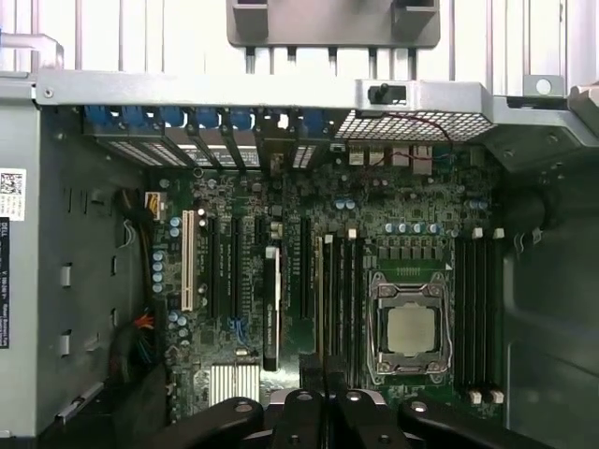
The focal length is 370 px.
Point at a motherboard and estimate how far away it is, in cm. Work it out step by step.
Pixel: (357, 261)
Edges: (152, 284), (500, 282)
Span in pixels = √((500 − 152)² + (284 − 282)²) = 348 px
Actual span ≈ 31.7 cm
Distance = focal length × actual span ÷ span in pixels = 370 × 31.7 ÷ 348 = 33.7 cm
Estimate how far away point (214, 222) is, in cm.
32.2
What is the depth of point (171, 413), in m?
0.321
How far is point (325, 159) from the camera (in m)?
0.336
